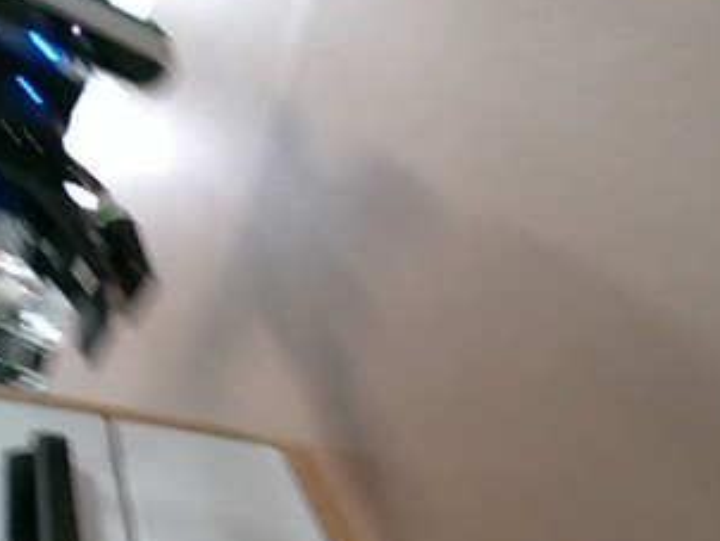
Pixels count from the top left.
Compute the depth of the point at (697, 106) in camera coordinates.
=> I'd estimate 31.2 centimeters.
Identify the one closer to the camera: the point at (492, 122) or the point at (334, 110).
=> The point at (492, 122), it seems.
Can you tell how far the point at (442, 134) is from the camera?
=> It's 46.2 centimeters away.
